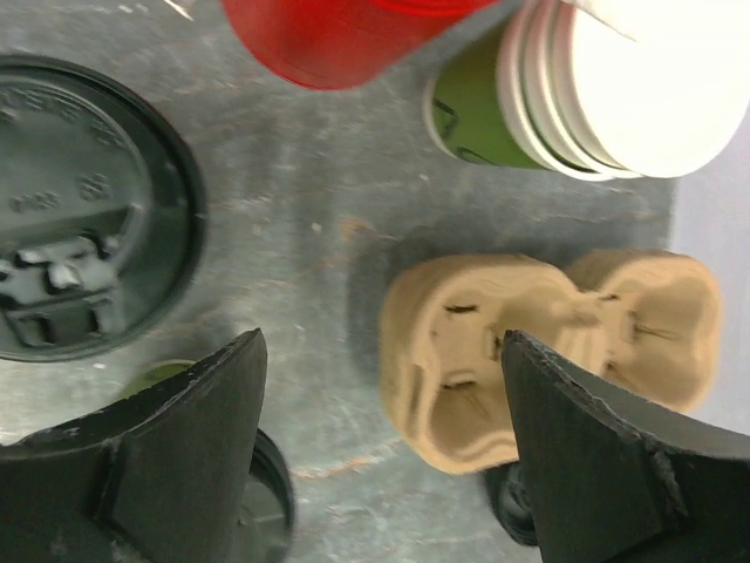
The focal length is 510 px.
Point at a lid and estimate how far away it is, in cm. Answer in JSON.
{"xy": [50, 199], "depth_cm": 14.2}
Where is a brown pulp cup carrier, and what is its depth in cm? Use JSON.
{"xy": [465, 298], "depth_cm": 25.1}
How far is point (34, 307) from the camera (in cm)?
14.3
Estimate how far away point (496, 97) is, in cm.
21.4
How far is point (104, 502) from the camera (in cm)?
6.5
